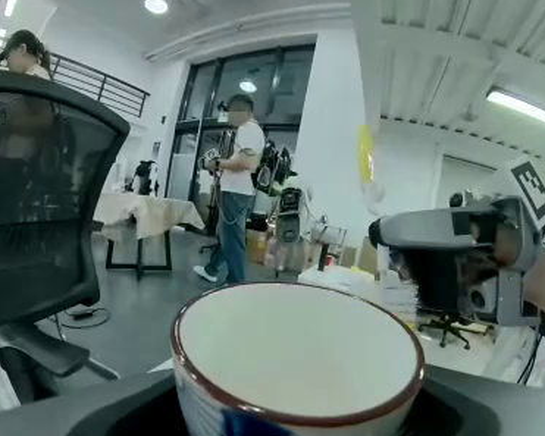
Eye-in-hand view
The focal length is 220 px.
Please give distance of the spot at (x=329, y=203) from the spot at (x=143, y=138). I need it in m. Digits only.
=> 5.00
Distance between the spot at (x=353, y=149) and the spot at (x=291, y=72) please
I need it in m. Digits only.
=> 2.28
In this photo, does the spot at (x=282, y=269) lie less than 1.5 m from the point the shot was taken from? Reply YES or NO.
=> NO
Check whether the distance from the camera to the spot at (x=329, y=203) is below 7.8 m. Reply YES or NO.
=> YES
